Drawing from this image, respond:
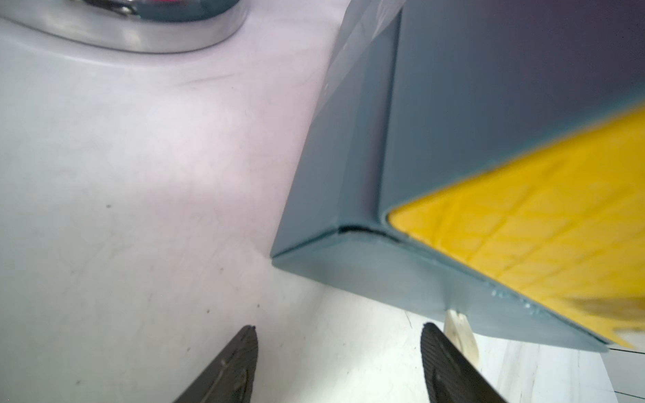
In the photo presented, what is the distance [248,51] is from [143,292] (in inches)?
5.04

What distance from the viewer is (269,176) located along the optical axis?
0.12 m

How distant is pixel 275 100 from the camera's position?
0.460 ft

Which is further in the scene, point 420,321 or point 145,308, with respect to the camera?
point 420,321

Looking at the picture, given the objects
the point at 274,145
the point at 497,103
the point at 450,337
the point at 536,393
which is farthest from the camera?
the point at 536,393

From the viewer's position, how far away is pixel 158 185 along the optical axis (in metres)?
0.10

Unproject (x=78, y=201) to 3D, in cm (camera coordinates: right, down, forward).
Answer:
(-8.5, 0.0, 8.4)

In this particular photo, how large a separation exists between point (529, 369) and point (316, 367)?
0.23 meters

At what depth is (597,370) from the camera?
29.7cm

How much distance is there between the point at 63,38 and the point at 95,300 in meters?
0.10

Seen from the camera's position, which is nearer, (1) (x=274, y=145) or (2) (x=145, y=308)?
(2) (x=145, y=308)

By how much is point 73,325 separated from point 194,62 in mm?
113

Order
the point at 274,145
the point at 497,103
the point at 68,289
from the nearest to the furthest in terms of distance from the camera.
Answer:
the point at 497,103
the point at 68,289
the point at 274,145

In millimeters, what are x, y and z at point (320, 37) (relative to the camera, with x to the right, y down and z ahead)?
(-1, -118, 177)

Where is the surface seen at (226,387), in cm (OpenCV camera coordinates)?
(-2.7, 5.0, 6.7)

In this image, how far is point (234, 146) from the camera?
119 millimetres

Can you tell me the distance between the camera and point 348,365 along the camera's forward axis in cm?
11.7

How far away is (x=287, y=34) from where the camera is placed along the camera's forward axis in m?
0.16

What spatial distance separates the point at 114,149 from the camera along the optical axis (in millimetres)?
94

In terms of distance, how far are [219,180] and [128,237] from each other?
0.04 metres

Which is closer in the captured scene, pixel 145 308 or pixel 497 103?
pixel 497 103

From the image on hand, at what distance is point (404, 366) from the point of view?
5.30 inches

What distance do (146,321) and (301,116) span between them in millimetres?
121
